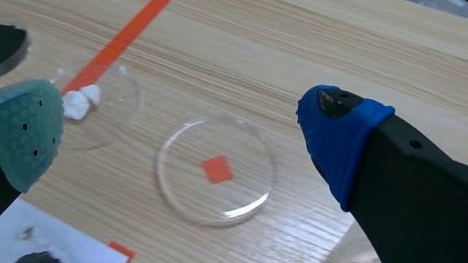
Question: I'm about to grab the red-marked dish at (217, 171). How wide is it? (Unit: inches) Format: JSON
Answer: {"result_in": 3.7}

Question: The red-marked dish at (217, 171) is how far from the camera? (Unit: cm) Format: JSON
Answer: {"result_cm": 30.6}

